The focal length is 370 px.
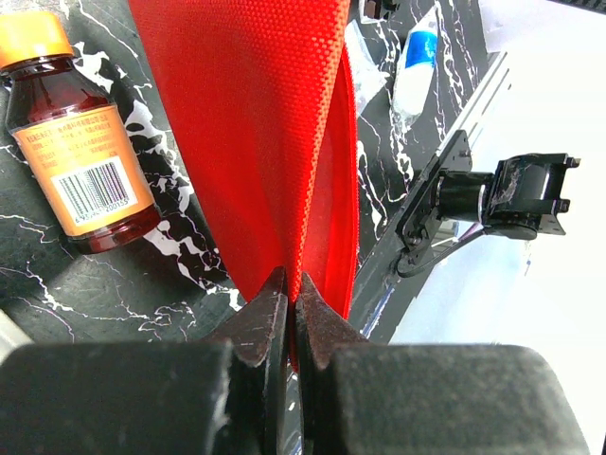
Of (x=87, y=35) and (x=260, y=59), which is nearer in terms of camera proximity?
(x=260, y=59)

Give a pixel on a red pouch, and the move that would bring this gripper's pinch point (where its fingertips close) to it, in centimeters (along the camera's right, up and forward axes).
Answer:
[257,143], offset (-1.0, 4.4, -4.1)

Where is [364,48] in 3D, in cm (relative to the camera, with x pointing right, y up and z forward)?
(6.3, 16.7, 34.0)

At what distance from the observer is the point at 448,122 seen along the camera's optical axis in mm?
484

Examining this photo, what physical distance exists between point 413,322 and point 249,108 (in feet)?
1.491

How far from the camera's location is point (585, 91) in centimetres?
56.7

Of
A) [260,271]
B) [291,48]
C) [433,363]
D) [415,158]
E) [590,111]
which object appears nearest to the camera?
[433,363]

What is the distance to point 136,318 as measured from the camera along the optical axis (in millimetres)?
223

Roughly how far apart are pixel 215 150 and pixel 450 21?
443mm

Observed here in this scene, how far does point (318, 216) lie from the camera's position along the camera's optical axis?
159mm

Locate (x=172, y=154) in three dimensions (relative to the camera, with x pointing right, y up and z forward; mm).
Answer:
(-75, 46, 225)

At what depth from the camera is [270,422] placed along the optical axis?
6.1cm

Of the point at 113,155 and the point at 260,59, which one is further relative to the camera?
the point at 113,155

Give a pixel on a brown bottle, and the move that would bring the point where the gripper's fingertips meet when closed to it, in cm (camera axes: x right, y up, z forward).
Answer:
(80, 151), offset (-8.8, 5.2, 0.4)

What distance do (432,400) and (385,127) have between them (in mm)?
381

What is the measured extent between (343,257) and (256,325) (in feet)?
0.285

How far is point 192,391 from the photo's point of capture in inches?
1.22

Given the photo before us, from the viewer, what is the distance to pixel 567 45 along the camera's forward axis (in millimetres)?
534

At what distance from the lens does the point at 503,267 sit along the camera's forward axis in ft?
2.512
